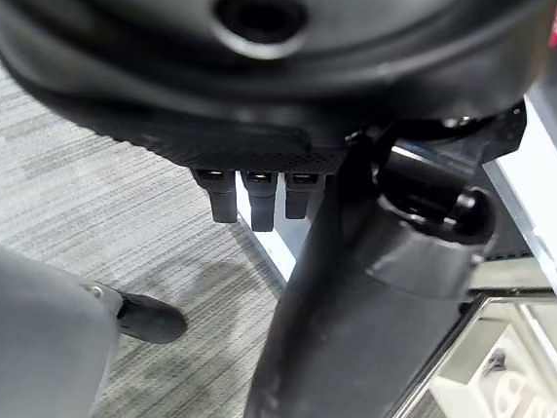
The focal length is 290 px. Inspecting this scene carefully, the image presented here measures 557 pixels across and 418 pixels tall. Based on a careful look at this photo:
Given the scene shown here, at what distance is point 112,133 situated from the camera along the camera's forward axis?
0.218 feet

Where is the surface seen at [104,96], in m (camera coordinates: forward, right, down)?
(0.058, -0.032, -0.021)

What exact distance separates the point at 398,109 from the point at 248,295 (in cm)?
62.8

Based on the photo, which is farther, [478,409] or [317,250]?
[478,409]

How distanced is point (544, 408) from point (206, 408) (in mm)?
788

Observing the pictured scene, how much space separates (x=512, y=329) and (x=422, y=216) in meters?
0.80

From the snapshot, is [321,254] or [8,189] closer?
[321,254]

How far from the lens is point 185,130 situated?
63 mm

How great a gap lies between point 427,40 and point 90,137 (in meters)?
0.72

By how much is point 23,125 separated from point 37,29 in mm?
727

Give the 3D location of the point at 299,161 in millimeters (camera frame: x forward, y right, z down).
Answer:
(78, 6, -12)

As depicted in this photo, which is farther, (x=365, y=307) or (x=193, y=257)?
(x=193, y=257)

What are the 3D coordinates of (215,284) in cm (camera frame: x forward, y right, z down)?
(62.4, -13.3, 16.0)

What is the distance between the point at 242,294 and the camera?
0.64 metres

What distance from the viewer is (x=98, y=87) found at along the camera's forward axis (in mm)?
56

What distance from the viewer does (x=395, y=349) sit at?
61 millimetres

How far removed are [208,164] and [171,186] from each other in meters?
0.60

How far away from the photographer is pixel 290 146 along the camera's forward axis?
0.223 ft

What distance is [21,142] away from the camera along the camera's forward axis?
0.59 metres

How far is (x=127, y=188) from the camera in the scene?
2.041 feet

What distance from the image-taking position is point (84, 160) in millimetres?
615
